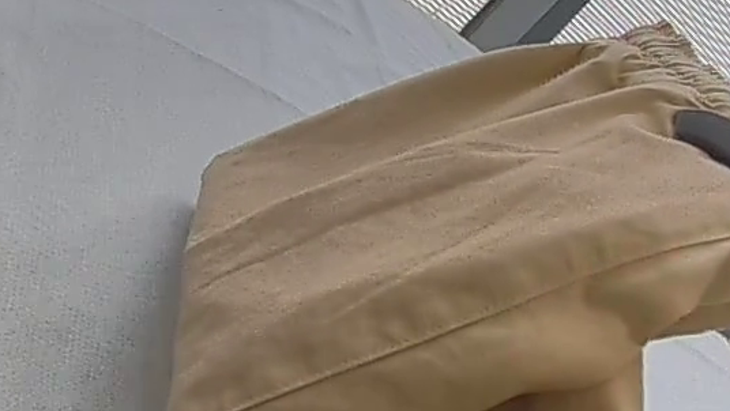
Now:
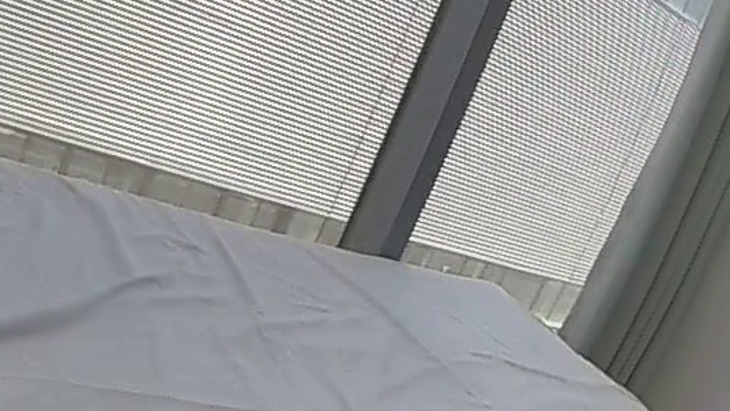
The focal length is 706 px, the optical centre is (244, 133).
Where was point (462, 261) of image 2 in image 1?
hidden
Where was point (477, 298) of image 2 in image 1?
hidden
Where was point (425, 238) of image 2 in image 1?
hidden
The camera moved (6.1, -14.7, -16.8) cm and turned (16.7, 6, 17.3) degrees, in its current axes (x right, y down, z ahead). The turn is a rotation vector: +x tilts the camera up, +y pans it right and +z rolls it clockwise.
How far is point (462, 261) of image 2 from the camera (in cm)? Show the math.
In image 1: hidden, so can't triangulate
Depth by eye ≈ 176.9 cm
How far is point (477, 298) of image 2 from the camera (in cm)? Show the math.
In image 1: hidden, so can't triangulate
Depth by eye ≈ 158.0 cm
